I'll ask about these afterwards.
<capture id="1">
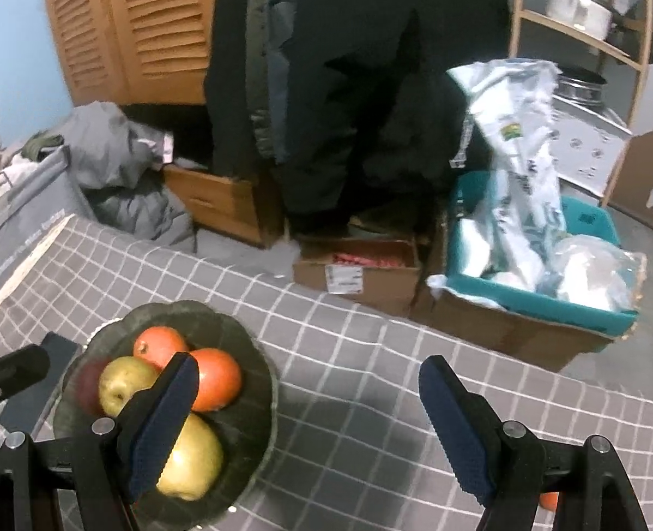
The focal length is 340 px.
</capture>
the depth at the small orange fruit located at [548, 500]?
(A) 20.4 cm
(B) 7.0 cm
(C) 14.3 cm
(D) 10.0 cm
A
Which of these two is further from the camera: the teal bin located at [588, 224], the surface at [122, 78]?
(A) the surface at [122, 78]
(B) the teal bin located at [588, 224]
A
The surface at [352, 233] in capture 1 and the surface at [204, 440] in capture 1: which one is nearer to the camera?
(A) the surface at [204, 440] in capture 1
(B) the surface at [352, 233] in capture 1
A
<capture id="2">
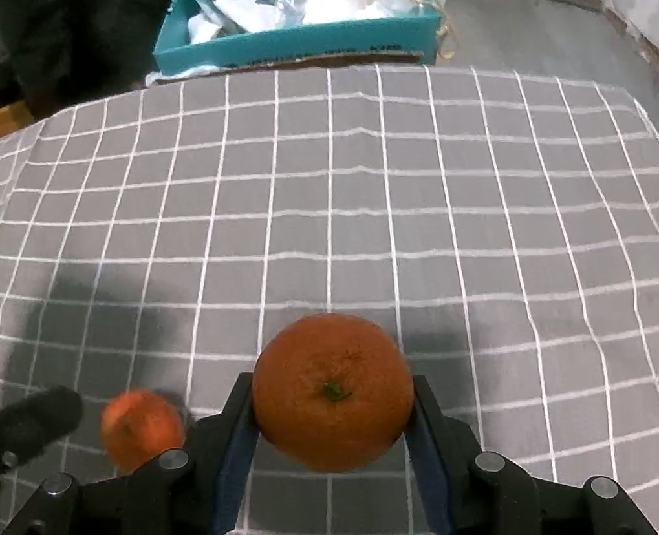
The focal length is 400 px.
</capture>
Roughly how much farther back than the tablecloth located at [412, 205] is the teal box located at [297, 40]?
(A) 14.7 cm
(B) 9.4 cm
A
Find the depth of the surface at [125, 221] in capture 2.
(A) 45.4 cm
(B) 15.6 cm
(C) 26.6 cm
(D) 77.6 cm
C
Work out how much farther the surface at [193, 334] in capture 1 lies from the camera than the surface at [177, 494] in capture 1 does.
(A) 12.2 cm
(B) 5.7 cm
A
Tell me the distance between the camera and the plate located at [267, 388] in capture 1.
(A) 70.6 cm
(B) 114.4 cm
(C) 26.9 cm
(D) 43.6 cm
C
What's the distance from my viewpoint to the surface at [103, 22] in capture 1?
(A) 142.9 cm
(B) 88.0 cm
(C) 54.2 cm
C
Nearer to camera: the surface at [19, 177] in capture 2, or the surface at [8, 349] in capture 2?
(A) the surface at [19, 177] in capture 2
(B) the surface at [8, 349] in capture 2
B
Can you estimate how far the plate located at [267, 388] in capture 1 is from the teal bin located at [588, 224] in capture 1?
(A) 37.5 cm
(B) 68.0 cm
B
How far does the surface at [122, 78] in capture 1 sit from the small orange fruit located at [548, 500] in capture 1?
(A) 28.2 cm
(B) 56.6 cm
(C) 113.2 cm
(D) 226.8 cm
C
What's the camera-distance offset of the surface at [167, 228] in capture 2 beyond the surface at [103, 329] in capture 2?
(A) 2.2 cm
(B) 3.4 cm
B
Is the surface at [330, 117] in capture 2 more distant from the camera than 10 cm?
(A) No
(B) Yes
B
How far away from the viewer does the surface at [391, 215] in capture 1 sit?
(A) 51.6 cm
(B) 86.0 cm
B
